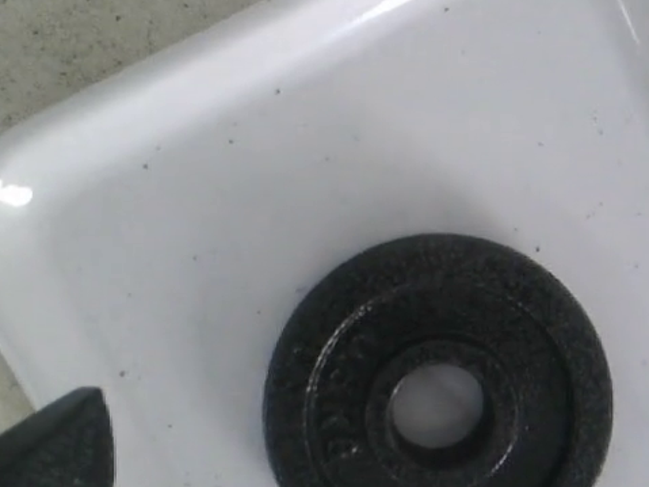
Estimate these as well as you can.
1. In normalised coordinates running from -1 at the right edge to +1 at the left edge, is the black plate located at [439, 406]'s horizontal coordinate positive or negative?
negative
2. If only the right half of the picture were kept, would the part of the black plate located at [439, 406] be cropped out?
no
